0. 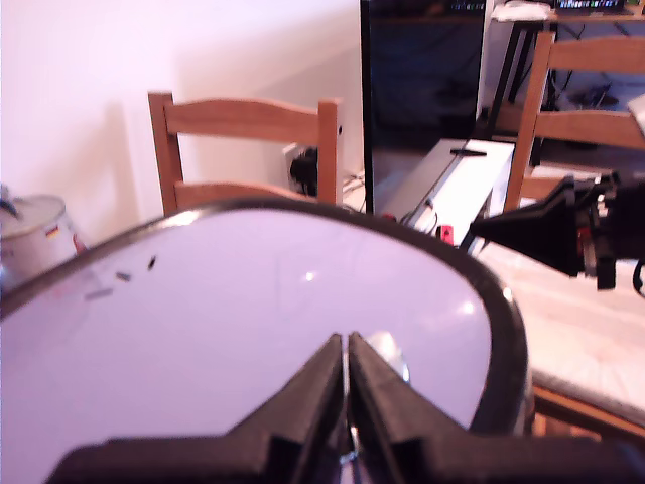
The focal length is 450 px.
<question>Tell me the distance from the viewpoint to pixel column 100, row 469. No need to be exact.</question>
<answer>2in</answer>
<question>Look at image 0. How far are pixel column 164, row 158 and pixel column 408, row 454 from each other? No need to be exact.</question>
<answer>30in</answer>
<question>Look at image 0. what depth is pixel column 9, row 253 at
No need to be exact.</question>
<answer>18in</answer>
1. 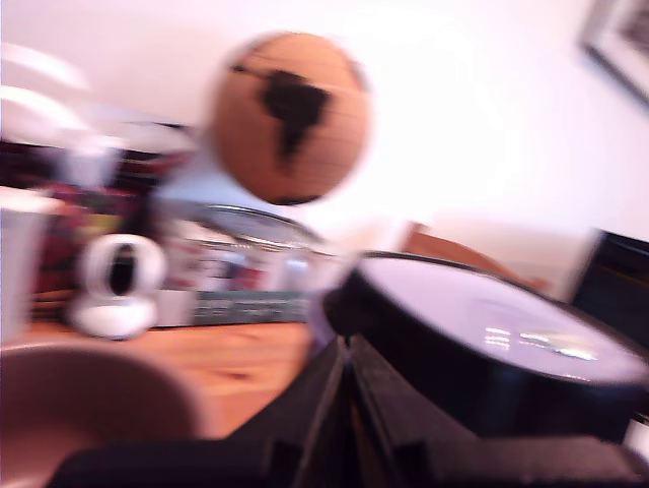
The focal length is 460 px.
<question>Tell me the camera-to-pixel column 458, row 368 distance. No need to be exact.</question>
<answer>11in</answer>
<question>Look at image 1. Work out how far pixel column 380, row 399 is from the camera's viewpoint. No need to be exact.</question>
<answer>4in</answer>
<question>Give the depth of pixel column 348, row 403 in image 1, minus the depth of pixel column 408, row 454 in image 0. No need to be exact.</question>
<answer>2in</answer>
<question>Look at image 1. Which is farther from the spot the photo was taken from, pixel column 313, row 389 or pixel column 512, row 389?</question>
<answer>pixel column 512, row 389</answer>
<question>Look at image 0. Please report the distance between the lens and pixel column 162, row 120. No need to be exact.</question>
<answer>29in</answer>
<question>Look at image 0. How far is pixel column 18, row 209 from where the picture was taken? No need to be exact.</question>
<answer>20in</answer>
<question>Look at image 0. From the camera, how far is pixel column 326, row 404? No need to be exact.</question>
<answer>4in</answer>
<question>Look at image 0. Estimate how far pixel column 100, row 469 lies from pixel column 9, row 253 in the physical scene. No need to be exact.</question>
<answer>19in</answer>
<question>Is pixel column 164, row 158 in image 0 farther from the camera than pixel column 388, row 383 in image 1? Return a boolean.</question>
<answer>true</answer>
